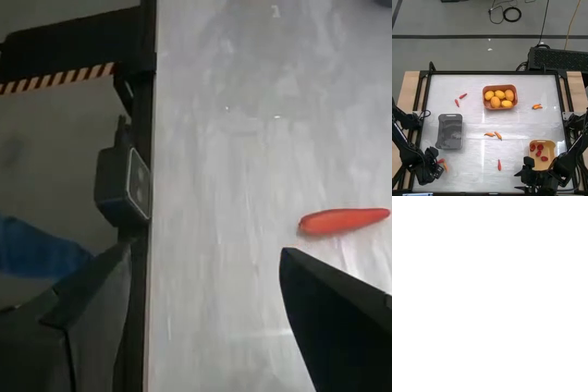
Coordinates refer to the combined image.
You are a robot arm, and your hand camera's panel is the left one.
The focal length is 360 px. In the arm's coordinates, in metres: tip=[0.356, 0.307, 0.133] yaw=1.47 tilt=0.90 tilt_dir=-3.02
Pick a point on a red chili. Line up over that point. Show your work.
Red chili: at (345, 221)
Spot straight below the gripper: (248, 327)
Error right in the picture ≈ 0.070 m
Error up in the picture ≈ 0.063 m
Picture right, in the arm's axes = (cos(yaw), sin(yaw)) = (cos(1.47), sin(1.47)) = (0.101, 0.995)
Picture up, in the arm's axes = (-sin(yaw), cos(yaw)) = (-0.995, 0.101)
Move = error right · picture right + error up · picture up = 0.070 · (0.101, 0.995) + 0.063 · (-0.995, 0.101) = (-0.056, 0.076) m
Target = tip + move = (0.356, 0.307) + (-0.056, 0.076) = (0.300, 0.383) m
Length of the move = √((-0.056)² + 0.076²) = 0.094 m
Already lined up (within 0.02 m)? 0.094 ≥ 0.02, so no
